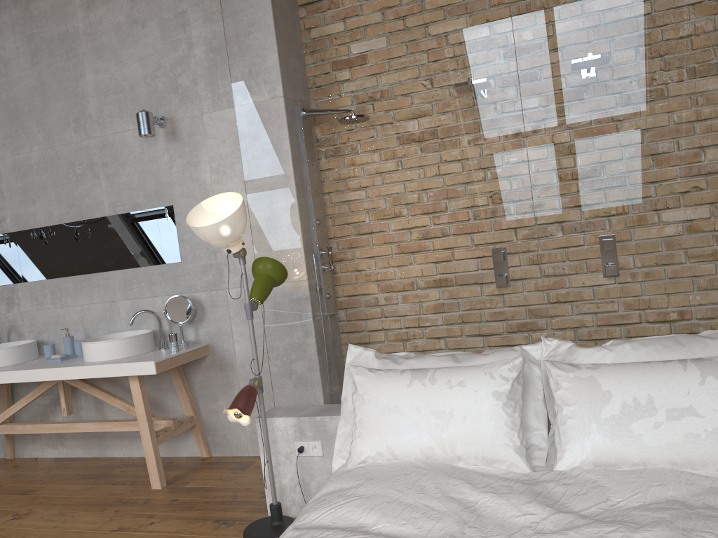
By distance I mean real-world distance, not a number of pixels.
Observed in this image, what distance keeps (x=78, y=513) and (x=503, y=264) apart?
8.76 feet

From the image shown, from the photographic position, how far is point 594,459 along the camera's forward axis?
2.12 metres

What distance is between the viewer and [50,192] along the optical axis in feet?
14.5

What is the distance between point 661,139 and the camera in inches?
101

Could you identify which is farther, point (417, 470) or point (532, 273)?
point (532, 273)

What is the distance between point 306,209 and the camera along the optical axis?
310cm

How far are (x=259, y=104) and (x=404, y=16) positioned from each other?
83 centimetres

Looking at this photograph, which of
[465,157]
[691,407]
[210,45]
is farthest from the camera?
[210,45]

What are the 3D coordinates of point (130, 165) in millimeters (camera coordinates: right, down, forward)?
(-1535, -695, 4181)

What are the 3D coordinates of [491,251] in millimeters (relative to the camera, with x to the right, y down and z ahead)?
(600, -81, 2823)

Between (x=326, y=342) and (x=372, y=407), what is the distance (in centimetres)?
73

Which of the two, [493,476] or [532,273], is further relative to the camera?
[532,273]

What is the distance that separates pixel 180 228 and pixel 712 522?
3362mm

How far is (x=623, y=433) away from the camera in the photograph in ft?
6.89

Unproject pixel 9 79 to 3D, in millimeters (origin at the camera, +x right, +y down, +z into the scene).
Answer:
(-2508, -1361, 4462)

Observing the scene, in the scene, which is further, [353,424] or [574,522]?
[353,424]

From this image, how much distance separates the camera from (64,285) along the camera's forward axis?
4446mm

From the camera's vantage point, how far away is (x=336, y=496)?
220cm

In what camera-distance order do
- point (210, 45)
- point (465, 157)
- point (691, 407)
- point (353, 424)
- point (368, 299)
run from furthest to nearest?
point (210, 45)
point (368, 299)
point (465, 157)
point (353, 424)
point (691, 407)

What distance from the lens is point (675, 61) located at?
252 centimetres

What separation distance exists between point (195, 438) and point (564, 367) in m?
2.71

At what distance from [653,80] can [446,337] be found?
55.2 inches

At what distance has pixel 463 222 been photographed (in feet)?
9.36
